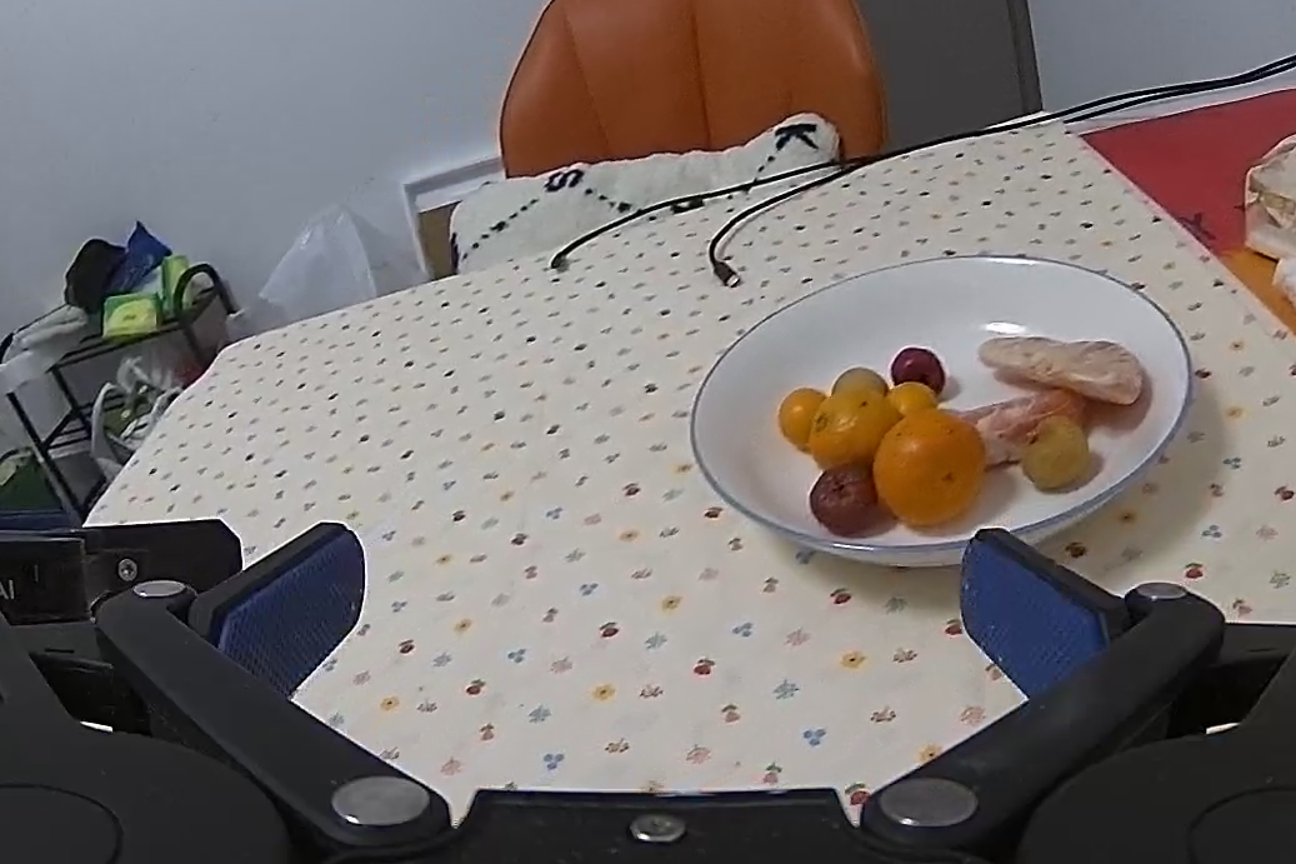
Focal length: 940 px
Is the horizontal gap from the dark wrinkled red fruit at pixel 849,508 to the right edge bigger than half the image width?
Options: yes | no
no
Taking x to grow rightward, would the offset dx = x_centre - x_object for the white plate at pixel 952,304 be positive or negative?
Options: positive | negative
negative
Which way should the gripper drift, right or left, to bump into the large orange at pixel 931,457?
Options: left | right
right
